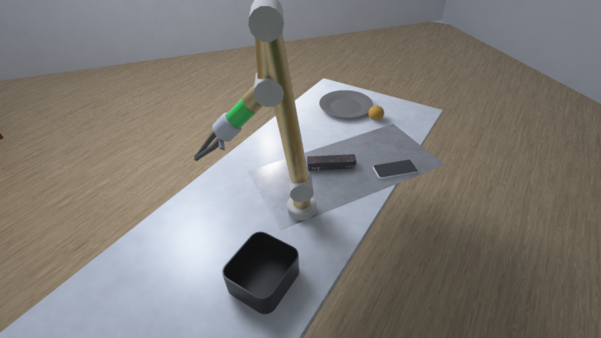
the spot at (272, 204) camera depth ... 1.14 metres
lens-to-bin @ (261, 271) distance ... 0.95 metres
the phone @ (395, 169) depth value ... 1.24 metres
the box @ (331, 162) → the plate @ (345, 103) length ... 0.48 metres
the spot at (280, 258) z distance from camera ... 0.98 metres
